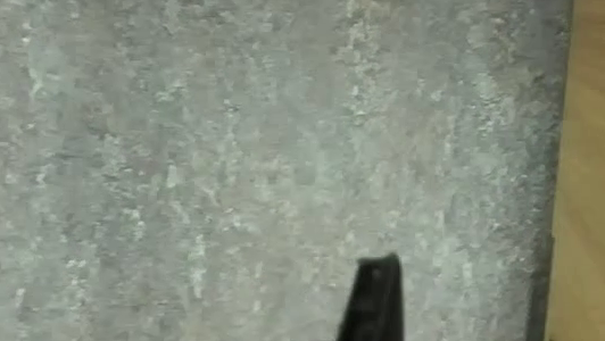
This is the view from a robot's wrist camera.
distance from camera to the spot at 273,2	87.5 centimeters
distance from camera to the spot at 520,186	87.5 centimeters
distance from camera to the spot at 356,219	90.8 centimeters
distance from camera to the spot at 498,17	84.4 centimeters
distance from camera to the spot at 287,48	88.2 centimeters
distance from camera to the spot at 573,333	65.0 centimeters
